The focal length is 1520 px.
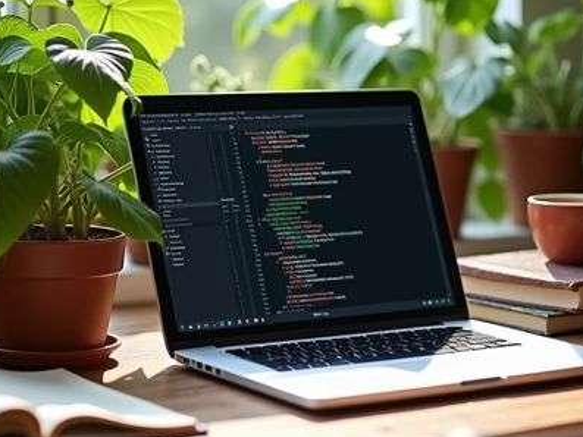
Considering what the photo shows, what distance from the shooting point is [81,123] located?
5.13 feet

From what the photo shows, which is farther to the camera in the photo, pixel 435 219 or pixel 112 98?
pixel 435 219

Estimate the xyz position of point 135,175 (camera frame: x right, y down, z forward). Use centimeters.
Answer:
(-17, -5, 162)

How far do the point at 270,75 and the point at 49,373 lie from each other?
1.04 metres

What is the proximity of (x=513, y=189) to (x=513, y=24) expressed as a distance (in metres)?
0.26

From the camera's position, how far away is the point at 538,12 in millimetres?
2422

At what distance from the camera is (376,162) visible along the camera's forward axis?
5.88 ft

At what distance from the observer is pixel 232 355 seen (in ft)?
5.21

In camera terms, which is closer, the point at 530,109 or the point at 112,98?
the point at 112,98

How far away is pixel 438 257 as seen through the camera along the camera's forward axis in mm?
1793

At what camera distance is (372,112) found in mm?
1802

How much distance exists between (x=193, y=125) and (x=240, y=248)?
15cm

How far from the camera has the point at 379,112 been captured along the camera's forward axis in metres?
1.81

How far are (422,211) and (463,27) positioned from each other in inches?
22.2

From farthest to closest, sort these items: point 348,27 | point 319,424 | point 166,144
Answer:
point 348,27
point 166,144
point 319,424

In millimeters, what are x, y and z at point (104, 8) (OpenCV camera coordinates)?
(-208, -236, 1698)

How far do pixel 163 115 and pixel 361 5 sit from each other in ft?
2.59

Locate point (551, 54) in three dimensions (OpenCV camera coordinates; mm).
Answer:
(404, -255, 2355)

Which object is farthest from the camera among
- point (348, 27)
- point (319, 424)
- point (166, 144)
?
point (348, 27)

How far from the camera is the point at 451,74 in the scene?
2263 mm

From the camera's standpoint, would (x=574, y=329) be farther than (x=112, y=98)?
Yes

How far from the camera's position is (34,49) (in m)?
1.56

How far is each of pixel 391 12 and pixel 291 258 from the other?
2.59 ft
